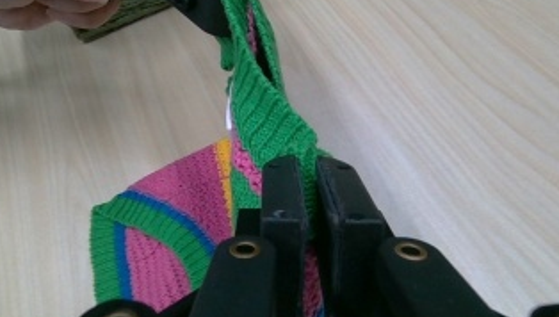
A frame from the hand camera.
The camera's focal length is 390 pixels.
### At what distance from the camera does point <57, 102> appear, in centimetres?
32.0

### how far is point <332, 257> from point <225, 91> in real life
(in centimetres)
24.0

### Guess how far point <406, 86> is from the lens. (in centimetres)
28.4

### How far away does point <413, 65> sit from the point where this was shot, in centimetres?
29.4

